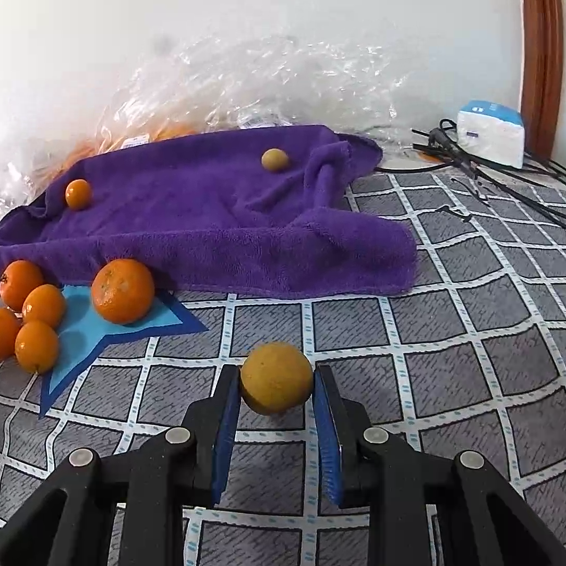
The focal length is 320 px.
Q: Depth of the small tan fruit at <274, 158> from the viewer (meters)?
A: 0.284 meters
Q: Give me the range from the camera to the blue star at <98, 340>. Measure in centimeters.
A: 17.4 centimeters
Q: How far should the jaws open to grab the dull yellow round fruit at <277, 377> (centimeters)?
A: 2.5 centimeters
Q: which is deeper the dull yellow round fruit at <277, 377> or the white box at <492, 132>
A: the white box
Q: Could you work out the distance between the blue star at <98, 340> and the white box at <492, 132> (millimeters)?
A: 436 millimeters
